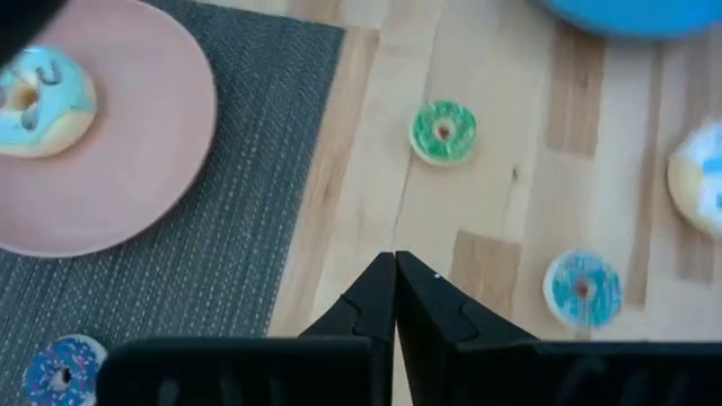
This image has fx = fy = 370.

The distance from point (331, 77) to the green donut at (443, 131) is 0.099 metres.
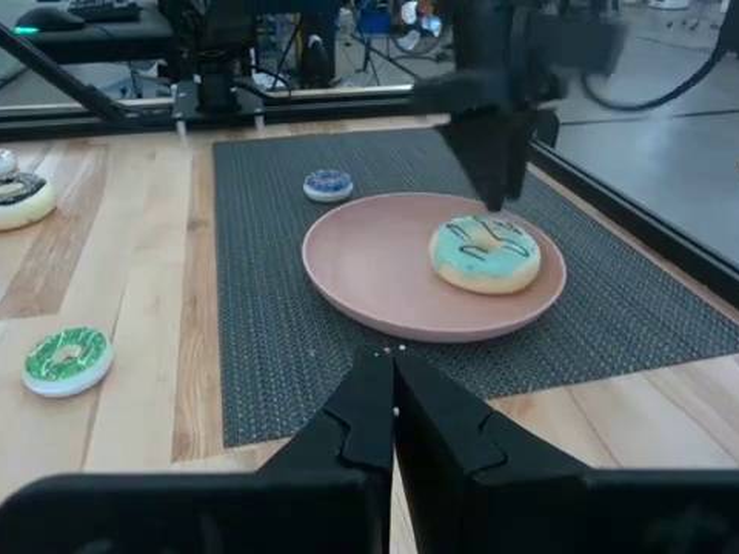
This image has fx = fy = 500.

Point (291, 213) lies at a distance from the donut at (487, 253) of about 0.204 metres.
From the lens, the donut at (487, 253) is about 0.368 metres away.
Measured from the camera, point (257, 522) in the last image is 0.035 metres away.
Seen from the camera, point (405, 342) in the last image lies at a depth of 0.336 metres.
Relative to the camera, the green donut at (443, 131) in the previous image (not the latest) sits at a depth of 0.257 metres.
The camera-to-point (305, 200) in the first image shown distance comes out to 0.266 metres.
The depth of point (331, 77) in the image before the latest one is 0.286 metres.
